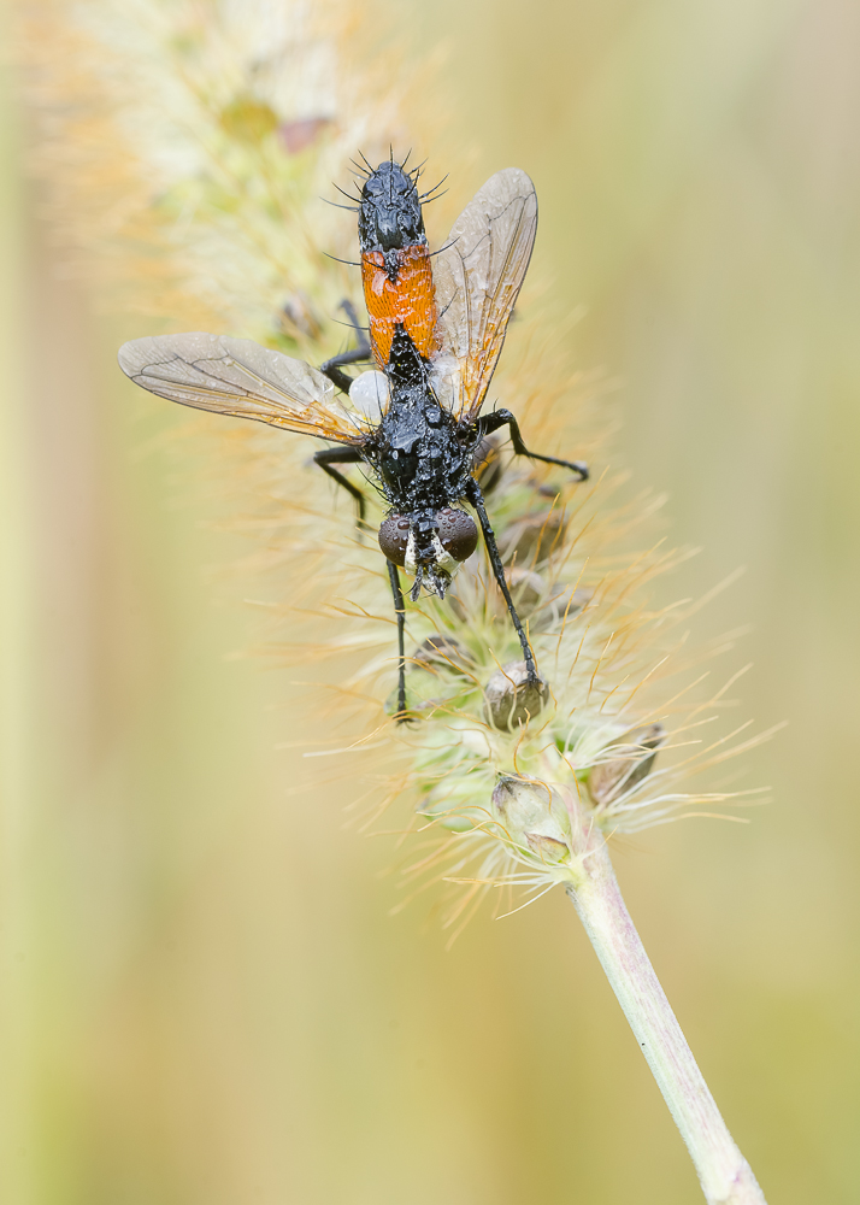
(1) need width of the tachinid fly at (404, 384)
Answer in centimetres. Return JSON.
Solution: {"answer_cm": 1.2}
